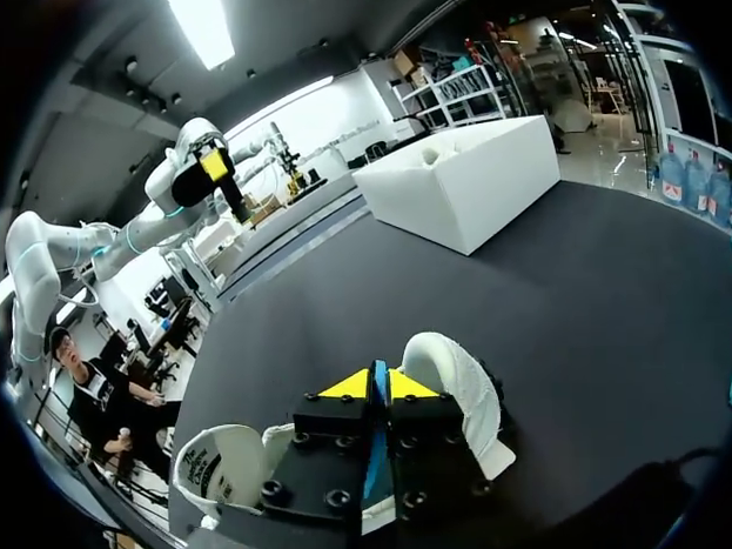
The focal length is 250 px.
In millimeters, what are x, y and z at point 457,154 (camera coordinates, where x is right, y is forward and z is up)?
(114, 271, 153)

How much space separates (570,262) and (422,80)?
4516 mm

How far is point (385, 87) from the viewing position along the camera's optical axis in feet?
12.72

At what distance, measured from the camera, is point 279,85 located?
3.37 m

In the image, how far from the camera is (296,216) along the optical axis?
61.99 inches

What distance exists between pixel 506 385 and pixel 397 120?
12.130 feet

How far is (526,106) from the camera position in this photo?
2.35 metres

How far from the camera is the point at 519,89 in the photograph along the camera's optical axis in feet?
7.54

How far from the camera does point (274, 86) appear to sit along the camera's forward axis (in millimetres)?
3348

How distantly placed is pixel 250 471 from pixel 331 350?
238 millimetres

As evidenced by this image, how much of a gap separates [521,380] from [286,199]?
4377 mm

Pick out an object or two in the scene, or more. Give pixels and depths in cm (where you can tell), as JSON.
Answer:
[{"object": "tongue", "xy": [215, 464]}, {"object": "heel collar", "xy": [461, 377], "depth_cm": 8.9}]

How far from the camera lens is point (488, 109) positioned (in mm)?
3015

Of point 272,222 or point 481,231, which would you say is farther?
point 272,222

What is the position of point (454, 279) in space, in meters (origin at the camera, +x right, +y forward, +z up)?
(0.118, 0.316, -0.006)

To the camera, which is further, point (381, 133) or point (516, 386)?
point (381, 133)

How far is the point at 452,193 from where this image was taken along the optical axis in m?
0.29
